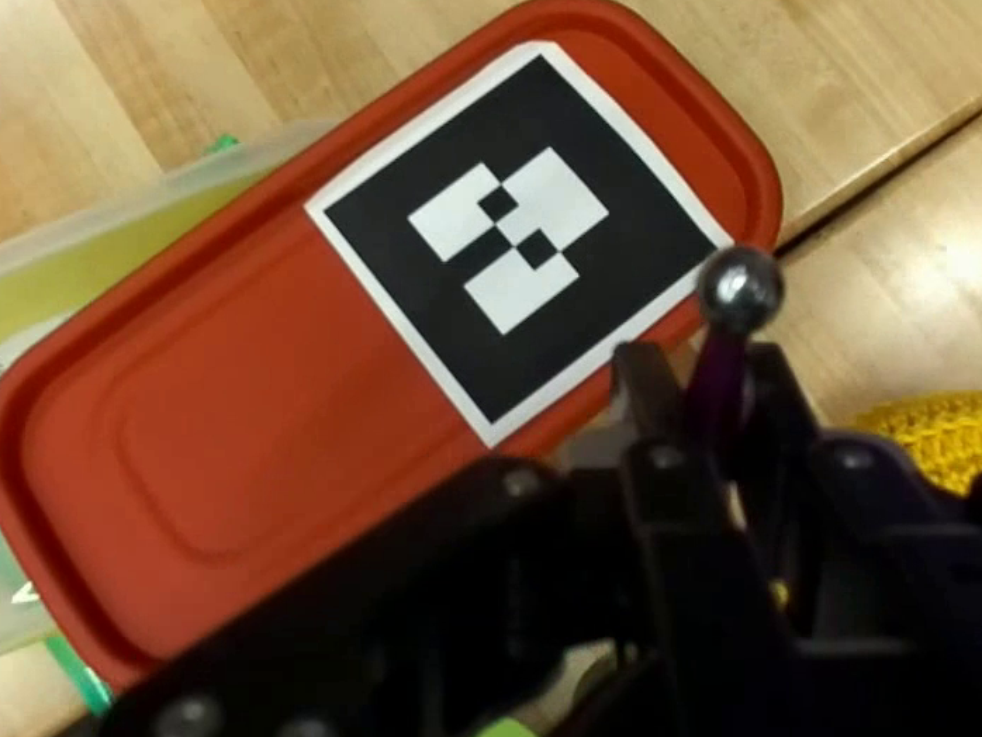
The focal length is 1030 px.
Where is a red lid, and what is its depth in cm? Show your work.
Location: (224, 439)
Opposite edges: (28, 575), (720, 96)
Size in the image = √((720 − 28)² + (575 − 96)²) = 842 px
Real size ≈ 23.5 cm
Depth = focal length × real size ÷ size in the image = 1030 × 23.5 ÷ 842 = 28.7 cm
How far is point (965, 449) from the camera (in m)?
0.346
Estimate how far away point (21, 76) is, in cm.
44.6
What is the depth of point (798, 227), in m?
0.436
